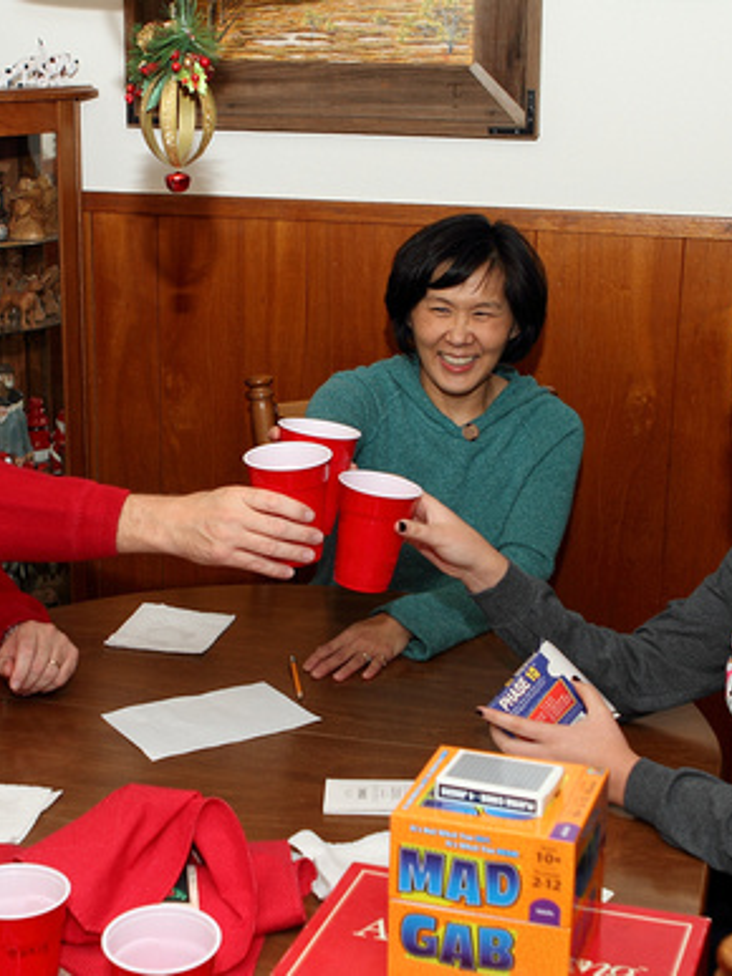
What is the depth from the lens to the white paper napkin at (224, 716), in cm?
185.7
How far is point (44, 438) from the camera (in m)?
3.47
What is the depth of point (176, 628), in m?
2.16
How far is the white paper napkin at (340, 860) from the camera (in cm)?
149.3
